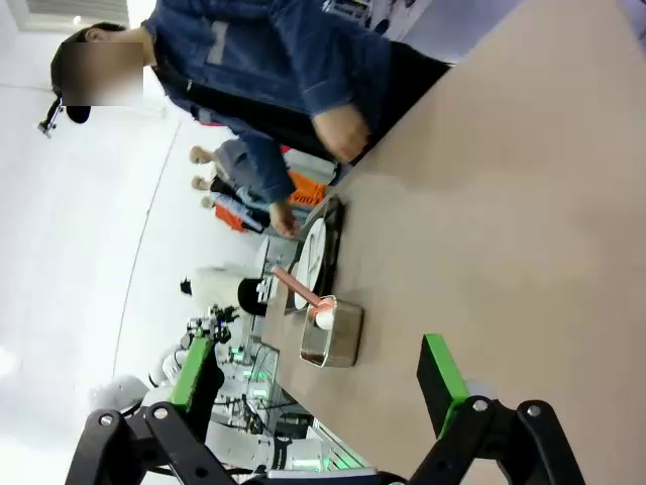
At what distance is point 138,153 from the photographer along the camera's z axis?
4.29 m

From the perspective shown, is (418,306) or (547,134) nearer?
(547,134)

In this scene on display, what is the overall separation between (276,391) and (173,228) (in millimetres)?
3104

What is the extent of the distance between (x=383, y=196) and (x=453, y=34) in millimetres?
2085

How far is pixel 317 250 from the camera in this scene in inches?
38.54

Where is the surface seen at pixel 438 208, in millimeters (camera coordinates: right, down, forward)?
(151, -53, 466)

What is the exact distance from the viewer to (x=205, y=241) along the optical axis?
462.0cm

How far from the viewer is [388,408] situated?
453 mm

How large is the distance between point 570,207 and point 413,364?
26.7 centimetres

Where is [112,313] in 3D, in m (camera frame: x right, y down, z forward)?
(-2.639, 0.814, 3.984)

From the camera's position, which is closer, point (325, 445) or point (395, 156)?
point (395, 156)

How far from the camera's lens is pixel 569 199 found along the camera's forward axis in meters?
0.26

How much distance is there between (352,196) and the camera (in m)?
0.85

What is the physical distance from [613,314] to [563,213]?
0.10 metres

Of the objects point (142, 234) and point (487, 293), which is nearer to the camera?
point (487, 293)

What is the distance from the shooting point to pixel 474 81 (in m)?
0.43

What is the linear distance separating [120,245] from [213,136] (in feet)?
6.34

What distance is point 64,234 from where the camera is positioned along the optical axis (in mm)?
3785

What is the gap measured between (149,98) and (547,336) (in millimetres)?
5349

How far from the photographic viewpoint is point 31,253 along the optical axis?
3574mm

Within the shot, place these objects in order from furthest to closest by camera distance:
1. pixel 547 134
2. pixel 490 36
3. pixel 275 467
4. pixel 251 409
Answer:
pixel 251 409, pixel 275 467, pixel 490 36, pixel 547 134

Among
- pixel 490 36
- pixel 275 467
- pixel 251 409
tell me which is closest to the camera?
pixel 490 36

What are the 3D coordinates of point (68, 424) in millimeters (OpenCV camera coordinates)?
(-3311, 2280, 3489)
